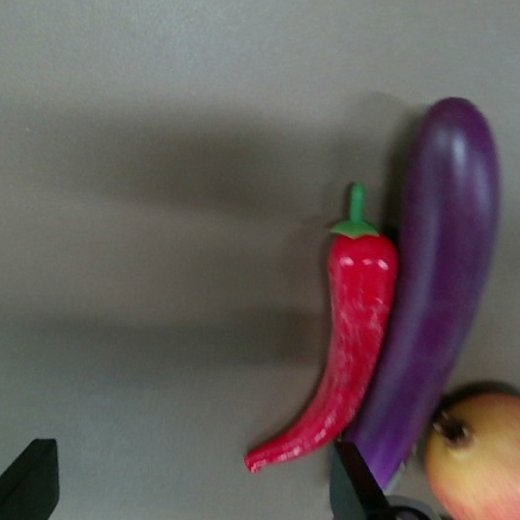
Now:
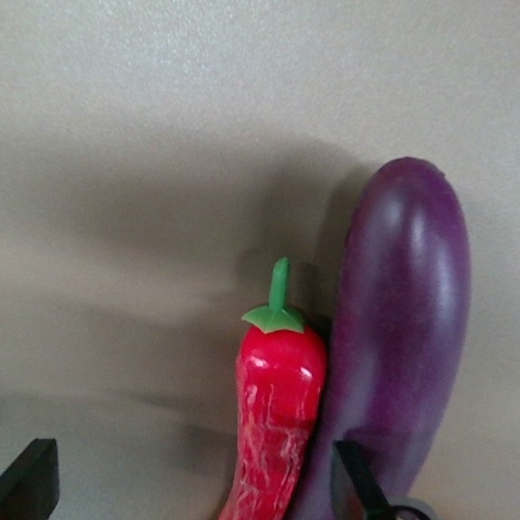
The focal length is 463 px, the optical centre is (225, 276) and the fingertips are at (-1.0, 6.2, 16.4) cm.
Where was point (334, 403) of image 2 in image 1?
[407, 284]
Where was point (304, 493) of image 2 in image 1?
[386, 355]
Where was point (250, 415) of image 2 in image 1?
[345, 300]
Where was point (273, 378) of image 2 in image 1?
[361, 270]
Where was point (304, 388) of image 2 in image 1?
[384, 275]
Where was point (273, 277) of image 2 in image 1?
[352, 198]
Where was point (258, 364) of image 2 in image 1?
[349, 262]
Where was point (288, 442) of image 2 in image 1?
[374, 316]
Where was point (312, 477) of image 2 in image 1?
[392, 342]
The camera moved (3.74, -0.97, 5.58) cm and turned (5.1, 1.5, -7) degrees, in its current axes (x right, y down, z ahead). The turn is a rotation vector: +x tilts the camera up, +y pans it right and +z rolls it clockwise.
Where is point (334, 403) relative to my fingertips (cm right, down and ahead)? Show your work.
Same point in image 1: (407, 284)
Lens distortion: small
Without the rotation = (407, 284) rotated by (-5.1, -1.5, 7) degrees = (390, 346)
Parallax in y = 346 − 403 = -57 px
Pixels from centre = 346 − 276 = 70 px
Depth = (focal length × move down − pixels from centre × move ahead) / parallax = (463 × (-0.97) − 70 × 5.58) / (-57) = (-449.11 − 390.6) / (-57) = -839.71 / (-57) = 14.7 cm
Right of the camera = (x − centre x) × depth / focal length = (334 − 225) × 14.7 / 463 = 3.5 cm
Down from the camera = (y − centre y) × depth / focal length = (403 − 276) × 14.7 / 463 = 4.0 cm
Offset = (right, down, depth) − fingertips = (3.5, 4.0, 14.7) − (-1.0, 6.2, 16.4) = (4.5, -2.2, -1.7) cm
Between the fingers? no
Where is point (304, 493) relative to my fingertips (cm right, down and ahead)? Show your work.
Same point in image 1: (386, 355)
Lens distortion: small
Without the rotation = (386, 355) rotated by (-5.1, -1.5, 7) degrees = (362, 416)
Parallax in y = 416 − 493 = -77 px
Pixels from centre = 416 − 276 = 140 px
Depth = (focal length × move down − pixels from centre × move ahead) / parallax = (463 × (-0.97) − 140 × 5.58) / (-77) = (-449.11 − 781.2) / (-77) = -1230.31 / (-77) = 16.0 cm
Right of the camera = (x − centre x) × depth / focal length = (304 − 225) × 16.0 / 463 = 2.7 cm
Down from the camera = (y − centre y) × depth / focal length = (493 − 276) × 16.0 / 463 = 7.5 cm
Offset = (right, down, depth) − fingertips = (2.7, 7.5, 16.0) − (-1.0, 6.2, 16.4) = (3.7, 1.3, -0.4) cm
Between the fingers? maybe
